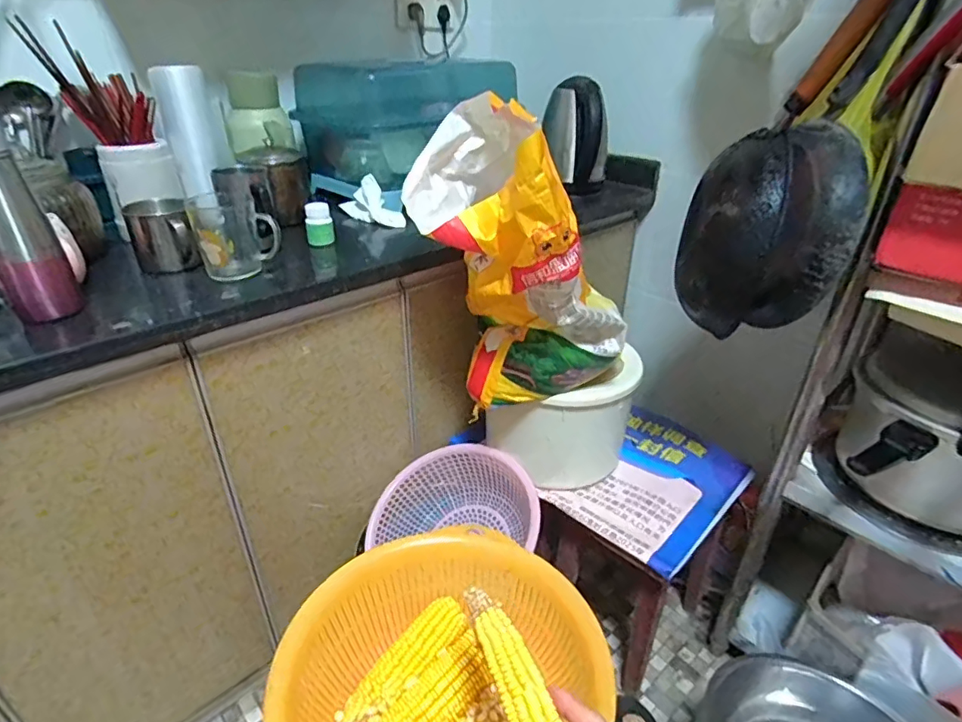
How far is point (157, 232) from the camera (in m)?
0.746
